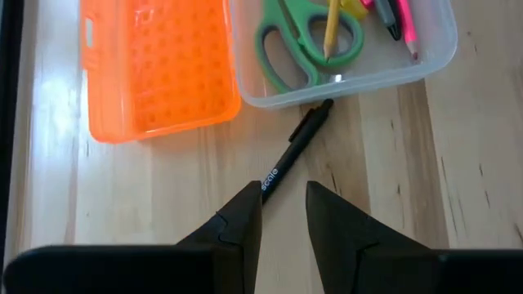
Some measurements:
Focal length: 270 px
**Question:** To put a marker next to the pink pen near (x=409, y=28) on the side farthest from the black pen near (x=313, y=121), should it go on the right or left of the pink pen near (x=409, y=28) in the photo?
**Answer:** Right.

**Question:** Relative to the pink pen near (x=409, y=28), does the gripper go away from or toward it when sliding slightly right in the camera's view?
**Answer:** Toward.

**Question:** Reading the image from its top edge downward, does the black pen near (x=313, y=121) come after the pink pen near (x=409, y=28)?
**Answer:** Yes.

